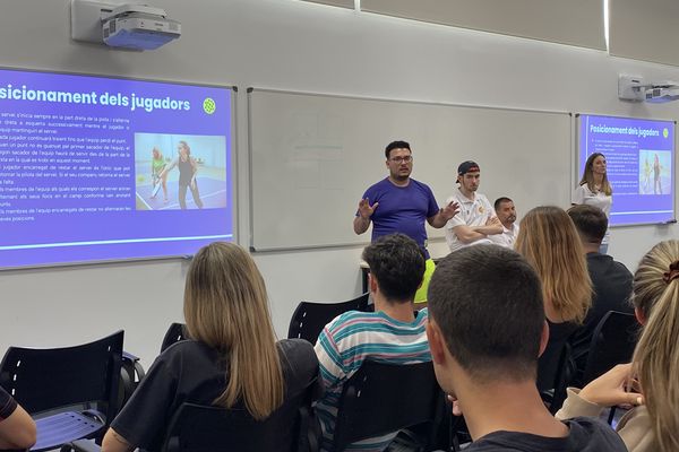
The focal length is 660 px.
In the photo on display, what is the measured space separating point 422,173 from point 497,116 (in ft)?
3.47

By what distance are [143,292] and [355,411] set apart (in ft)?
8.73

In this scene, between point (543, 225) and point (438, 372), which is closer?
point (438, 372)

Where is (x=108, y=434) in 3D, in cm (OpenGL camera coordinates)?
(-59, -53, -168)

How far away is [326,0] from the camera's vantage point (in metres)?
5.05

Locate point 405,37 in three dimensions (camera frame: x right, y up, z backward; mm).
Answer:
(553, 1575, -5492)

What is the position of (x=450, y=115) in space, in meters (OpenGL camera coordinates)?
(0.98, 0.97, -5.75)

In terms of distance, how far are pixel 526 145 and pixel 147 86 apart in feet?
12.1

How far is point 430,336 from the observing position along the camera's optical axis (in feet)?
3.40

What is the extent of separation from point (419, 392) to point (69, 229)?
2738 millimetres

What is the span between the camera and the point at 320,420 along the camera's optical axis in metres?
2.20

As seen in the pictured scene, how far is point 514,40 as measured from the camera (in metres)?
6.27

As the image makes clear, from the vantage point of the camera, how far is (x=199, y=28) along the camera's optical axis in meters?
4.48

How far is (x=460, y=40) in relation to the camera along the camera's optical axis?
5.84 metres

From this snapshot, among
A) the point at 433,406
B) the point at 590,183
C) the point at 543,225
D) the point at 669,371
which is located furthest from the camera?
the point at 590,183

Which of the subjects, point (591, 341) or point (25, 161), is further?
point (25, 161)

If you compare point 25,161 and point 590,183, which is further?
point 590,183

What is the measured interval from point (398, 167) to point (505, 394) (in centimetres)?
373

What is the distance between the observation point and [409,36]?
551 centimetres

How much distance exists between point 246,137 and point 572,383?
283 centimetres

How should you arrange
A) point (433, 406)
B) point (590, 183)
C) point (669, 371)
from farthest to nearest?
point (590, 183) > point (433, 406) > point (669, 371)

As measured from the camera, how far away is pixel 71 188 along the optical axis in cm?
401

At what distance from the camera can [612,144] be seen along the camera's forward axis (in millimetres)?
7137
